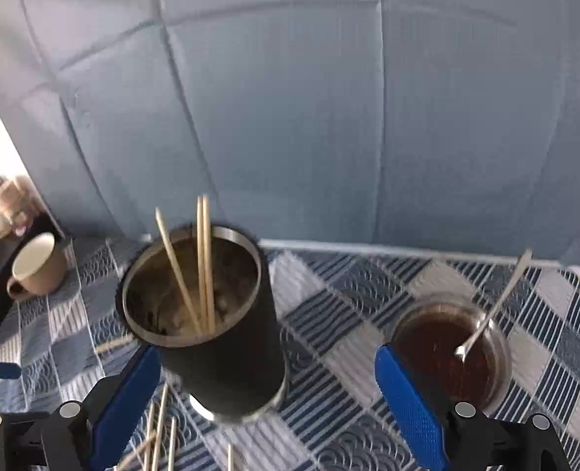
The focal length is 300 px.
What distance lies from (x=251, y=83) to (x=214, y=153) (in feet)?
0.328

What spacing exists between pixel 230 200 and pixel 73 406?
343 millimetres

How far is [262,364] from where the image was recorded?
0.679ft

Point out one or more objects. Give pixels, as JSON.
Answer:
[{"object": "spoon", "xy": [492, 308]}]

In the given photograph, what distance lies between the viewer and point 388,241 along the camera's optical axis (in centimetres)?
39.4

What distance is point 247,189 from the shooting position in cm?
37.2

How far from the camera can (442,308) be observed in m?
0.306

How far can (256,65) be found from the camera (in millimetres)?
264

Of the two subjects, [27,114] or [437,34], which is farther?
[27,114]

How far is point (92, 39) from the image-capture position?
0.241m

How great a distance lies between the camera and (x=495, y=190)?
30.5 cm

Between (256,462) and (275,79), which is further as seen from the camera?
(275,79)

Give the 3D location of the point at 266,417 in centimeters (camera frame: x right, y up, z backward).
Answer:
(-2.0, -17.6, -25.7)

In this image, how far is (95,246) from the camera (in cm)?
46.6

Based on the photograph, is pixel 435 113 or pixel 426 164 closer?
pixel 435 113

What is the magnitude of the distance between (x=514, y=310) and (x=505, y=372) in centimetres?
12.1

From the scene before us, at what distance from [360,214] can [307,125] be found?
131 millimetres

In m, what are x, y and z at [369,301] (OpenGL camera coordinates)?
(0.096, -0.078, -0.352)
